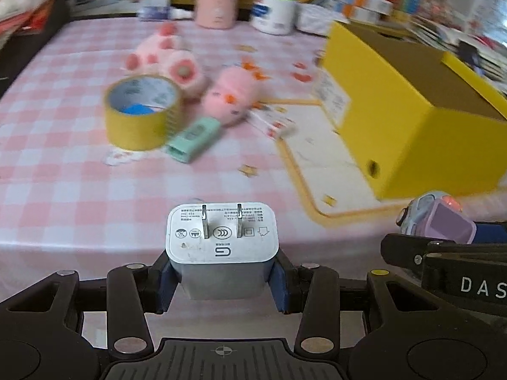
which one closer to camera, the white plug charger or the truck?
The white plug charger
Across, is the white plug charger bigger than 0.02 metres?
Yes
